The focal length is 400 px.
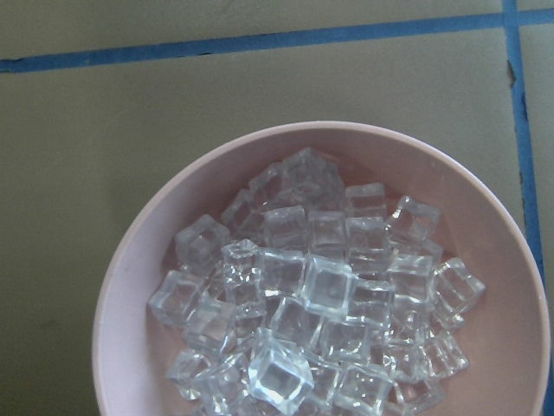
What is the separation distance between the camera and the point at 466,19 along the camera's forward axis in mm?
277

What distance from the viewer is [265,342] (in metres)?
0.199

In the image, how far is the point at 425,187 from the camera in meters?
0.207

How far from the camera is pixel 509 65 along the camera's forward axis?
279 mm

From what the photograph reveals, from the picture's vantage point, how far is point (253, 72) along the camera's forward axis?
0.271 metres

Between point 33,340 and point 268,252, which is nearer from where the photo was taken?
point 268,252

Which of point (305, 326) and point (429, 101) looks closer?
point (305, 326)

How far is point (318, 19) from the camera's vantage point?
27.3cm

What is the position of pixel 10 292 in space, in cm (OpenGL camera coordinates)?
(-17.8, -5.7, -26.5)

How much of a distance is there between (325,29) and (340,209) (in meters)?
0.133

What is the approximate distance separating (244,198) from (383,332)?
106 millimetres

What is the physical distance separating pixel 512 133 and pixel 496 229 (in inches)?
5.05

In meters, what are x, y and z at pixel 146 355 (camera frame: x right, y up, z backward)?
(-0.069, -0.078, -0.211)

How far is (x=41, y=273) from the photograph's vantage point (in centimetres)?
26.6

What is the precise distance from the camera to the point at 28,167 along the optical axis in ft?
0.868

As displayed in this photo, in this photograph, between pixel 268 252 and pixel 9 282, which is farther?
pixel 9 282

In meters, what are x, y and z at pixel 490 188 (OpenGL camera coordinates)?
(0.149, 0.013, -0.280)

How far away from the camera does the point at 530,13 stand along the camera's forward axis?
0.280 m

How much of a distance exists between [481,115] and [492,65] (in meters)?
0.036

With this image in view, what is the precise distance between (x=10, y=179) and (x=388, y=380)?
266 millimetres

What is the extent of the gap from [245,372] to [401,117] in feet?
0.629
